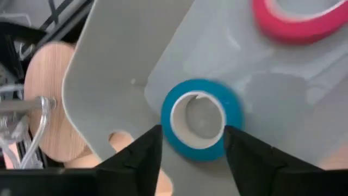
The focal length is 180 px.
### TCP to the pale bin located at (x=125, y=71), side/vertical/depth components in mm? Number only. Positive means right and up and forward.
[-51, 28, 48]

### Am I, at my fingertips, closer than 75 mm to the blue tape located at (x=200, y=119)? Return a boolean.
True

